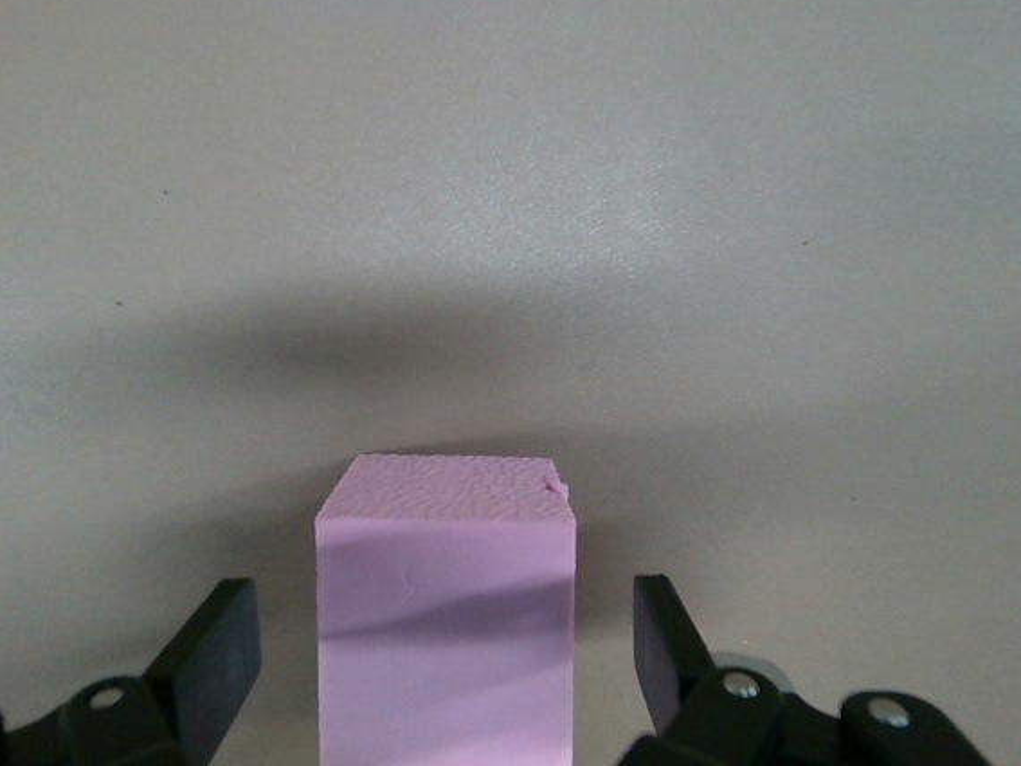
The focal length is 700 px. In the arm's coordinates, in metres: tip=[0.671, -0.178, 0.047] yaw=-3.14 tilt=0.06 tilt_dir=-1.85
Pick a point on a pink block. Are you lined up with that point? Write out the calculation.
Pink block: pixel (445, 554)
Where the gripper would land: (446, 590)
Error right in the image ≈ 0.001 m
Error up in the image ≈ 0.011 m
Image right, in the arm's axes = (cos(yaw), sin(yaw)) = (cos(-3.14), sin(-3.14)) = (-1.000, -0.002)
Image up, in the arm's axes = (-sin(yaw), cos(yaw)) = (0.002, -1.000)
Move = error right × image right + error up × image up = 0.001 × (-1.000, -0.002) + 0.011 × (0.002, -1.000) = (-0.001, -0.011) m
New position = tip + move = (0.671, -0.178) + (-0.001, -0.011) = (0.670, -0.189) m
Length of the move = √((-0.001)² + (-0.011)²) = 0.011 m
Lined up (within 0.02 m)? 0.011 < 0.02, so yes
